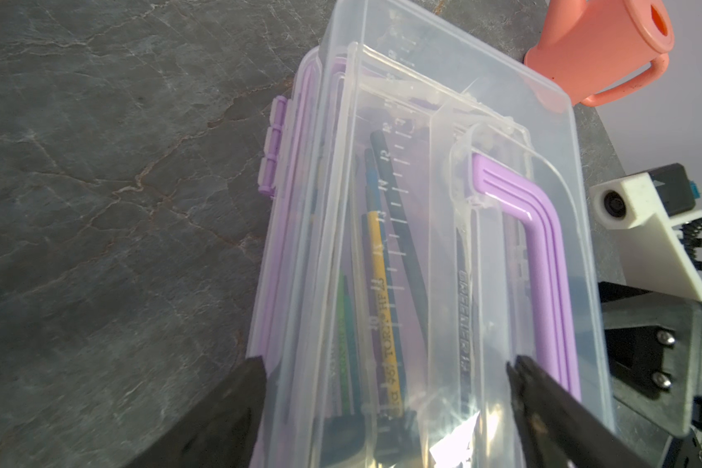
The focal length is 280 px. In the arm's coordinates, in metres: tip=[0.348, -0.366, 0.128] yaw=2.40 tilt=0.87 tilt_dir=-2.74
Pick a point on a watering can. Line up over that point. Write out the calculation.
Watering can: pixel (607, 34)
Where the gripper would land: (309, 341)
Gap right in the picture ~ 0.273 m
Gap up in the picture ~ 0.278 m
Picture right, in the arm's axes = (cos(yaw), sin(yaw)) = (cos(2.40), sin(2.40)) = (-0.737, 0.675)
Picture up, in the arm's axes = (-sin(yaw), cos(yaw)) = (-0.675, -0.737)
Move = gap right * picture right + gap up * picture up = 0.273 * (-0.737, 0.675) + 0.278 * (-0.675, -0.737) = (-0.389, -0.021) m
Target = tip + move = (0.348, -0.366) + (-0.389, -0.021) = (-0.041, -0.387) m
Length of the move = sqrt((-0.389)**2 + (-0.021)**2) = 0.390 m
Already lined up (within 0.02 m)? 0.390 >= 0.02, so no
